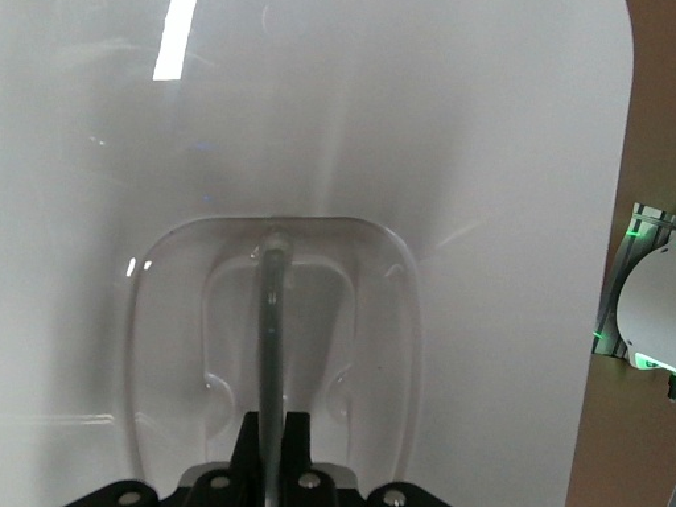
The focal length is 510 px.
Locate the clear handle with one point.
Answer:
(271, 324)

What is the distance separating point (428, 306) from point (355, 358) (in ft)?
0.11

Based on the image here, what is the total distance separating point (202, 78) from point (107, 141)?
37mm

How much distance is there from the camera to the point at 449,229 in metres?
0.19

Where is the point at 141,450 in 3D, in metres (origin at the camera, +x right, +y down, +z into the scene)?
(-0.069, 0.070, 0.177)

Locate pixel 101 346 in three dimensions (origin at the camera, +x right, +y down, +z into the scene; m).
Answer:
(-0.082, 0.032, 0.172)

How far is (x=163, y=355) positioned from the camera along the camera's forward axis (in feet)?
0.57

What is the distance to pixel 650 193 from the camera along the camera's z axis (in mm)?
635

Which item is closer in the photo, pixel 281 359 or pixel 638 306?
pixel 281 359

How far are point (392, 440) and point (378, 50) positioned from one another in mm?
137

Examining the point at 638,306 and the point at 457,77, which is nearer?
the point at 457,77

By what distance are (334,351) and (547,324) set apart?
83mm

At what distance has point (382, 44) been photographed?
16.5 centimetres

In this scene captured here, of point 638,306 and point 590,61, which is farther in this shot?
point 638,306

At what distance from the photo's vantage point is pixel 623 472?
0.73 metres

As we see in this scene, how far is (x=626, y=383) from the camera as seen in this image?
2.244ft

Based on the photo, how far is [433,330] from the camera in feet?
0.62

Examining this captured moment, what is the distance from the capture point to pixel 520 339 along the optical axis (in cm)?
19.8
